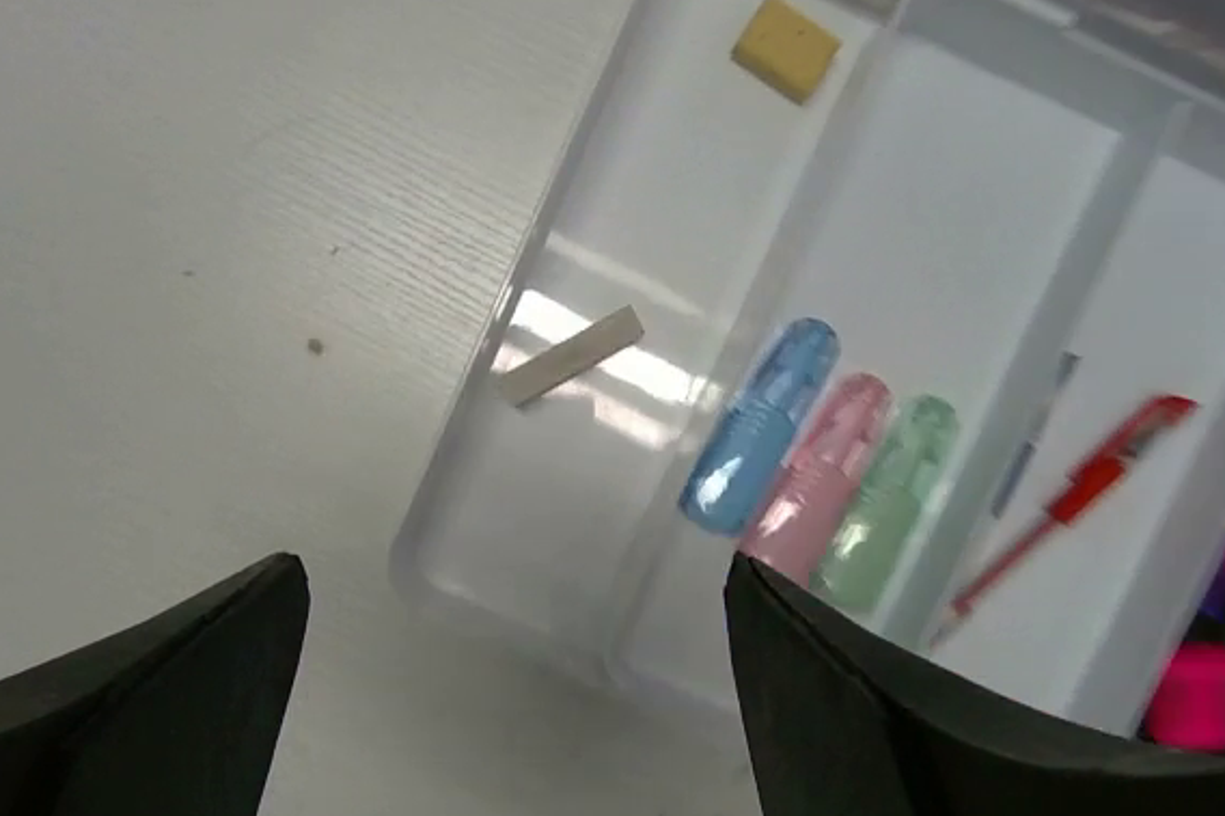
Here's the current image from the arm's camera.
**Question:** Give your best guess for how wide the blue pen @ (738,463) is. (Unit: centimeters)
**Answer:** ~2.6 centimeters

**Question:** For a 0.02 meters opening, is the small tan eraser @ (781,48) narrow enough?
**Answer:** No

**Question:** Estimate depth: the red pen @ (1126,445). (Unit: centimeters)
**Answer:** ~31.6 centimeters

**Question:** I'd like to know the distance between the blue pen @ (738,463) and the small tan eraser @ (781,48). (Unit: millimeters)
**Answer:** ~150 millimeters

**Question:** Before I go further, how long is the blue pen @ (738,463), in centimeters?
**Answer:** ~8.6 centimeters

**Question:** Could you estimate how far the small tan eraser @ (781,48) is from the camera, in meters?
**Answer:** ~0.302 meters

